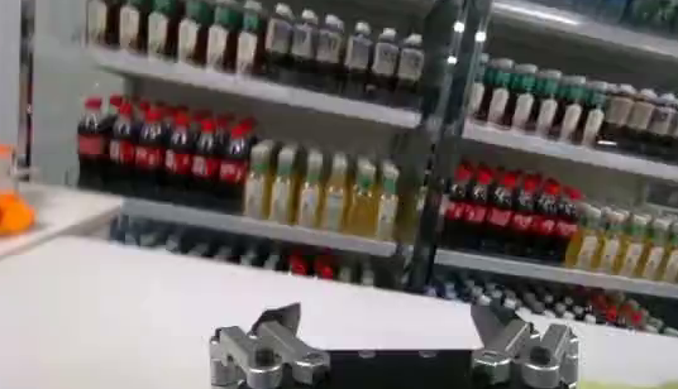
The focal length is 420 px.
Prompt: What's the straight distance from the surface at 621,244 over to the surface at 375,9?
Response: 104.2 cm

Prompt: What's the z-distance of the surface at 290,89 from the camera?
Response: 109.6 cm

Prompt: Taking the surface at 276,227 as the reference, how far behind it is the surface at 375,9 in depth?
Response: 17.6 cm

